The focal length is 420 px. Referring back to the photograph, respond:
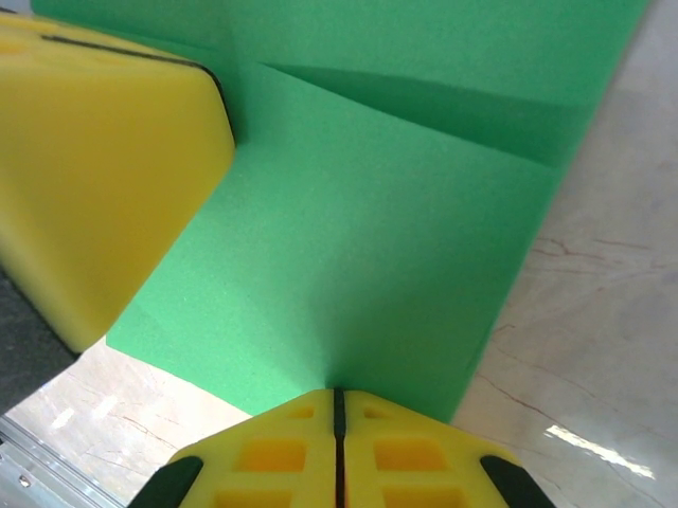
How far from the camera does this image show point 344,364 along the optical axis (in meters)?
0.085

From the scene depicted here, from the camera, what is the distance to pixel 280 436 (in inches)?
2.77

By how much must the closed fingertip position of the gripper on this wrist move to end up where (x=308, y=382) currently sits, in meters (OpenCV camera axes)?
(-0.007, -0.006, 0.001)

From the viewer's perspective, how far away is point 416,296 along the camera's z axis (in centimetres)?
7.0

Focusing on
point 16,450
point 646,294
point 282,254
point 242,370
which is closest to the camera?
point 646,294

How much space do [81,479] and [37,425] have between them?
0.042m

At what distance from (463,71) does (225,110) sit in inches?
1.44

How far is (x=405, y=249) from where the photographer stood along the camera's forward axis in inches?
2.61

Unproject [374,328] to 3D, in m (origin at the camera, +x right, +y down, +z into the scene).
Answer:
(0.007, 0.014, 0.077)

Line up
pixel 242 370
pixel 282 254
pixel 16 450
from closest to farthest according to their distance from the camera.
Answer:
pixel 282 254
pixel 242 370
pixel 16 450

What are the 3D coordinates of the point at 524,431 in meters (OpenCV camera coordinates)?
(0.034, 0.031, 0.073)

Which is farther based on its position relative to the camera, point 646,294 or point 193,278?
point 193,278

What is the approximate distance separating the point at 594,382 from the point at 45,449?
0.985ft

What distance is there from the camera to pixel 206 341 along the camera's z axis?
0.345 feet

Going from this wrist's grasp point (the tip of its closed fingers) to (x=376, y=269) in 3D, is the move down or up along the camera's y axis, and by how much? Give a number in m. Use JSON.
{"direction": "up", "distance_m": 0.033}

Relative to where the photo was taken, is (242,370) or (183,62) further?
(242,370)

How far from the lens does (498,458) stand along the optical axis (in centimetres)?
6.2

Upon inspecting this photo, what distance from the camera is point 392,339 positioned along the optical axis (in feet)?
0.250

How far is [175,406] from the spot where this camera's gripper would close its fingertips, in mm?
70

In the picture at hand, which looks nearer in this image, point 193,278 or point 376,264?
point 376,264

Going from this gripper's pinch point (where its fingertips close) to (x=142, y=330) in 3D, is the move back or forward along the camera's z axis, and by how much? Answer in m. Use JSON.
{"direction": "forward", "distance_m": 0.025}

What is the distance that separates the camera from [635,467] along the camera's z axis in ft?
0.218

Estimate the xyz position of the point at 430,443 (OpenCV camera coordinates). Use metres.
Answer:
(0.016, 0.031, 0.068)

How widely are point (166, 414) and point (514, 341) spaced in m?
0.121

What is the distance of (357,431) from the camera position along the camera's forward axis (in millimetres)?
71

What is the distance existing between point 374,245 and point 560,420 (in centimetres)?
4.3
